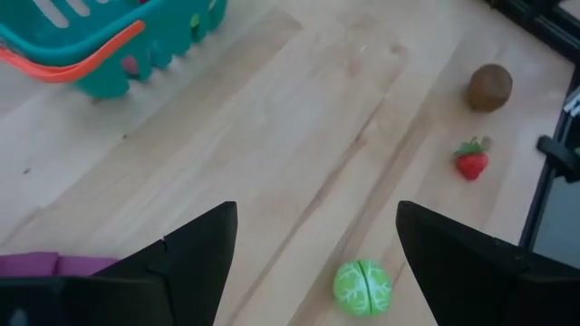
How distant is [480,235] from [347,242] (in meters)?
0.237

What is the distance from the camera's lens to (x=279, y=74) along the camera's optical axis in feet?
1.165

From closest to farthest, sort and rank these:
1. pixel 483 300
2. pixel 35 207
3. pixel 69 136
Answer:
pixel 483 300 < pixel 35 207 < pixel 69 136

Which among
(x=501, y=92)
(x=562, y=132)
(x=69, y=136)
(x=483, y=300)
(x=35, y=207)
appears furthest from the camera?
(x=562, y=132)

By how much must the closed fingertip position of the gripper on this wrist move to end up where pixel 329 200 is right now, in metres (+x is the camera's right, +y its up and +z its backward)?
(0.030, -0.018, -0.205)

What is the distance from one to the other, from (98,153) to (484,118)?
1.553 feet

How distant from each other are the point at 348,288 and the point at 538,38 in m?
0.550

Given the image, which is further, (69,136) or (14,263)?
(69,136)

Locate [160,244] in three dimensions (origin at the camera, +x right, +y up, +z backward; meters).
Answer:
(-0.032, -0.019, -0.072)

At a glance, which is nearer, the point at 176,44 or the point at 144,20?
the point at 144,20

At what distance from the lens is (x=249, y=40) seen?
36.3cm

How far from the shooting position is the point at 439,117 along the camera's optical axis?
0.387 m

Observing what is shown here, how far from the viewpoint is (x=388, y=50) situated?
16.08 inches

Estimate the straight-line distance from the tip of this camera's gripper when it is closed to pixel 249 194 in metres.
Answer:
0.197

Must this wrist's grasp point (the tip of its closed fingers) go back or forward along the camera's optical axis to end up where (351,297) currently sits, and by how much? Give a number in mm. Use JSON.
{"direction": "forward", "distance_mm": 140}

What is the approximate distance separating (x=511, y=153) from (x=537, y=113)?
99 millimetres

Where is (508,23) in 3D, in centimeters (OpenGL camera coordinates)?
(36.6, 24.0, -49.1)

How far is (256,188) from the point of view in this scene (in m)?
0.302

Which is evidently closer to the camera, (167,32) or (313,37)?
(167,32)

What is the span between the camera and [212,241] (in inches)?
3.25

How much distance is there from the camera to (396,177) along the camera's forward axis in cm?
34.2

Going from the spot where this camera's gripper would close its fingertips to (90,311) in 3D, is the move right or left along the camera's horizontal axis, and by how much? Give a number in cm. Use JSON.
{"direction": "left", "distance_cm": 3.8}

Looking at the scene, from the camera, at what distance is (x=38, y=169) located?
0.264 metres

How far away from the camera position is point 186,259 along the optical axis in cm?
6.7

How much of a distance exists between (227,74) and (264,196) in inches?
5.88

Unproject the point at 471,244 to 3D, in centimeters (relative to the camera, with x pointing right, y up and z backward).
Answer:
(4.3, -1.9, -7.0)

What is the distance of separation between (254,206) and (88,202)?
0.493ft
